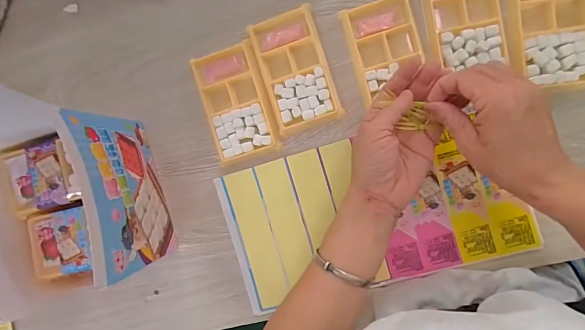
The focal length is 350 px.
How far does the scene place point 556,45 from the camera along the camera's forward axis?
363 millimetres

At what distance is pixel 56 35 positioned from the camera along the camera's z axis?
0.46 metres

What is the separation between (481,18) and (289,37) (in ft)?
0.70

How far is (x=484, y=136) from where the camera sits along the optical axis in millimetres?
283

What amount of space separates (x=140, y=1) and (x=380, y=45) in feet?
1.00

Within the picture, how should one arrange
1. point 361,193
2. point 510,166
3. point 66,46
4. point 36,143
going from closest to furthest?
point 510,166 → point 361,193 → point 36,143 → point 66,46

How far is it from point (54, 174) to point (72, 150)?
0.11 metres

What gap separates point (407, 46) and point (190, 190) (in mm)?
308

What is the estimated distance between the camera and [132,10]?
0.44 meters

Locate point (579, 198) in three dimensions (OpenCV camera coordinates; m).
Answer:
(0.216, 0.025, 0.260)

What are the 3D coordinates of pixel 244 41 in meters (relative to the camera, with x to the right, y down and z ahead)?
(-0.057, -0.147, 0.412)

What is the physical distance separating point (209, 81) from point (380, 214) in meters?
0.26

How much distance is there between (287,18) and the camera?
40.9cm

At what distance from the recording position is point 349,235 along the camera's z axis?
0.32 m

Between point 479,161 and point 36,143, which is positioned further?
point 36,143

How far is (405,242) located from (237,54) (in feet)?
0.99

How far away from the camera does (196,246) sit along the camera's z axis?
0.43 meters

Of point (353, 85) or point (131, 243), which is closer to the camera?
point (131, 243)

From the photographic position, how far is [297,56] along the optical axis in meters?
0.41

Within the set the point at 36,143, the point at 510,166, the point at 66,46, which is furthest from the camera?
the point at 66,46

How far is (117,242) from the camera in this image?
32.2 centimetres

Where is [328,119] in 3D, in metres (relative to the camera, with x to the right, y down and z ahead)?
(0.042, -0.053, 0.403)

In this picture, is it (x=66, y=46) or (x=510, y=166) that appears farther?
(x=66, y=46)
